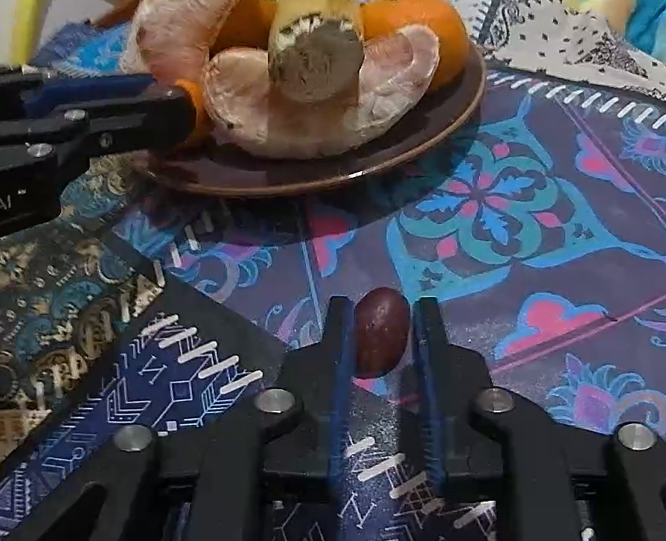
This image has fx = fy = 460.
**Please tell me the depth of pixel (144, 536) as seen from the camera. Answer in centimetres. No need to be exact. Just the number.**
6

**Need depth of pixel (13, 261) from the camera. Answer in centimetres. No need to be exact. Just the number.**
19

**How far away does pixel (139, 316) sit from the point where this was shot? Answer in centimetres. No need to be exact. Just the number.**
16

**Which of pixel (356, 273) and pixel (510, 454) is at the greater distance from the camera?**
pixel (356, 273)

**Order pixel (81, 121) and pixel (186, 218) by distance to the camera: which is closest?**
pixel (81, 121)

